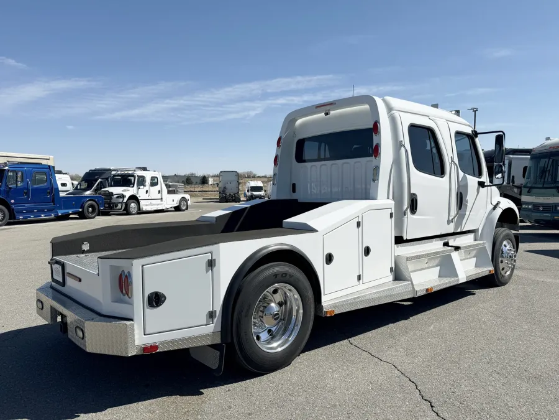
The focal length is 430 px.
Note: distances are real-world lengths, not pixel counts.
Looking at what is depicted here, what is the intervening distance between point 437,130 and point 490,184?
1.44 metres

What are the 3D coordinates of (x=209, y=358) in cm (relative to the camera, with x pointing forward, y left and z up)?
(336, 55, -115)

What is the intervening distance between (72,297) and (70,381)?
689mm

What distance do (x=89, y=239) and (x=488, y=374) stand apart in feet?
13.0

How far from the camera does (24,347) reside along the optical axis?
430 cm

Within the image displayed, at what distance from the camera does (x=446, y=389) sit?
3.41 metres

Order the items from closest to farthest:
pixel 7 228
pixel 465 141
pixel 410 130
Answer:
pixel 410 130
pixel 465 141
pixel 7 228

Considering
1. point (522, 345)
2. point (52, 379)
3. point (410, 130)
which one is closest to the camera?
point (52, 379)

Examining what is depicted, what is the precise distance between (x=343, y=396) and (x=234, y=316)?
1.03 m

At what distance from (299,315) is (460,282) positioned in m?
2.73

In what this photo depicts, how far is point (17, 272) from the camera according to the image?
7.91 m

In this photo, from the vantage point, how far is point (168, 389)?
11.3 ft

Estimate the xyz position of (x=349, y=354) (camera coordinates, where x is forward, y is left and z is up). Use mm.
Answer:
(4121, -675, -1380)

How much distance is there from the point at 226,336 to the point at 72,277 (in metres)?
1.50

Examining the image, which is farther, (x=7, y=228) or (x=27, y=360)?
(x=7, y=228)

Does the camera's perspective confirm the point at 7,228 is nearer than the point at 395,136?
No

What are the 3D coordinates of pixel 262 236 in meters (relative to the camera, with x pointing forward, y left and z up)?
(3.61, 0.14, -0.22)

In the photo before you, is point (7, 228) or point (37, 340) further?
point (7, 228)

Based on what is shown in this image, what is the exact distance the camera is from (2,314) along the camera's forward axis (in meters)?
5.37

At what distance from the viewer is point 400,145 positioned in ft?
16.5

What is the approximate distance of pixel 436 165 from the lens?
18.5ft

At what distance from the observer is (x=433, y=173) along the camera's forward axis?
5.56 m

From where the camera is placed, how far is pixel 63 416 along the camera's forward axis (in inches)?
119
